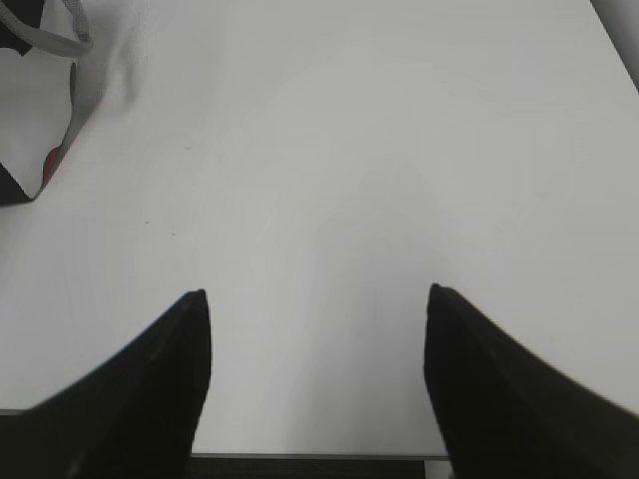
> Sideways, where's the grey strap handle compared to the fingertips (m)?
It comes to 0.204 m to the left.
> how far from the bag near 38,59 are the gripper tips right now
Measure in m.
Looks like 0.400 m.
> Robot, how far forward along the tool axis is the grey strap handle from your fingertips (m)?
That'd be 0.319 m.
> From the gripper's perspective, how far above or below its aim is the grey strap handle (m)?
Go 0.041 m up.
